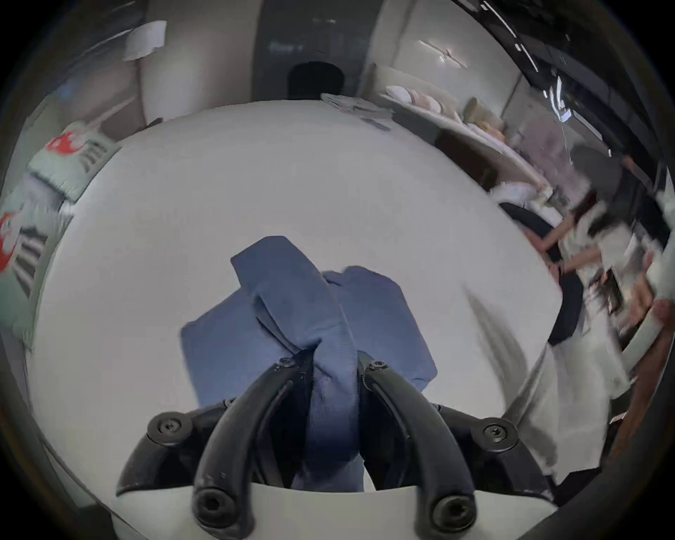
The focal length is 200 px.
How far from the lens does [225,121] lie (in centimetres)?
54.1

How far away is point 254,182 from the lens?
0.335 m

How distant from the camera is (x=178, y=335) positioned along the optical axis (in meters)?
0.173

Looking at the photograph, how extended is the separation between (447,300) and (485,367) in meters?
0.121

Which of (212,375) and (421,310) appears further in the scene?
(421,310)

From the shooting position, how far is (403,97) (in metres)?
1.812

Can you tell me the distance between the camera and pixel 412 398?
0.203 ft

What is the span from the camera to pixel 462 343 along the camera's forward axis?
23.3 centimetres

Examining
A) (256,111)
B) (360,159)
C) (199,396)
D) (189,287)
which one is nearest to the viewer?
(199,396)

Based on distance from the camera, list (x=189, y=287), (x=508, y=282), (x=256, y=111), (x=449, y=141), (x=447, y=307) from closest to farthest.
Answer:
(x=189, y=287) < (x=447, y=307) < (x=508, y=282) < (x=256, y=111) < (x=449, y=141)

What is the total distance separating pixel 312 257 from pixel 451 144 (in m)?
1.849

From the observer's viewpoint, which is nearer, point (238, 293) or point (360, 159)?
point (238, 293)

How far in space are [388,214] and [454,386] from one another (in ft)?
0.970

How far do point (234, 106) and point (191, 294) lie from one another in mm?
1048

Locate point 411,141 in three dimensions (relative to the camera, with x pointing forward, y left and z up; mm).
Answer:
(685, -306, 534)

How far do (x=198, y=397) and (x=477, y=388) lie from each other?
13.24 inches

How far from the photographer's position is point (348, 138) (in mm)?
543

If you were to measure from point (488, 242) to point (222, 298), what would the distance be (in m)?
0.536

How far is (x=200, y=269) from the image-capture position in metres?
0.222

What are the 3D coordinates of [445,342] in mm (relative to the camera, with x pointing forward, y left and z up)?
(230, -143, -97)

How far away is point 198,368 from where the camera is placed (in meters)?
0.156

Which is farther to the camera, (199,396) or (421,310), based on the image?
(421,310)

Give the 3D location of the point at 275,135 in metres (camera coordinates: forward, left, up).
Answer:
(0.482, 0.185, 0.392)
